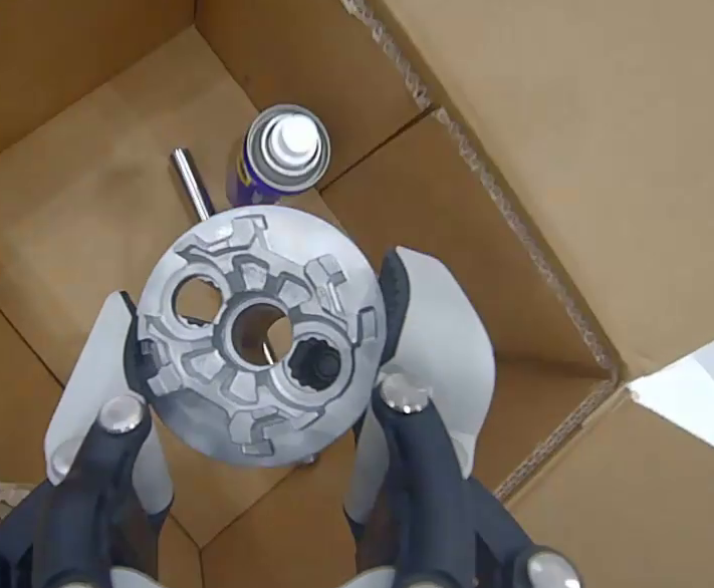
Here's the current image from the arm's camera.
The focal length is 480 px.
Which object has the greater depth, the metal disc at (x=236, y=409) or the surface at (x=636, y=280)?
the surface at (x=636, y=280)
Which object has the greater depth, the surface at (x=251, y=508) or the surface at (x=670, y=480)?
the surface at (x=251, y=508)
Which object has the greater depth, the surface at (x=633, y=311) or the surface at (x=7, y=9)?
the surface at (x=633, y=311)
Which object has the greater depth, the surface at (x=19, y=236) or the surface at (x=692, y=395)?
the surface at (x=692, y=395)
Estimate the real-world distance between the surface at (x=636, y=280) and the metal disc at (x=236, y=409). No need to be exact.
roughly 188 mm
Distance between the surface at (x=633, y=311) and the surface at (x=251, y=508) please
No need to be exact.
roughly 261 mm
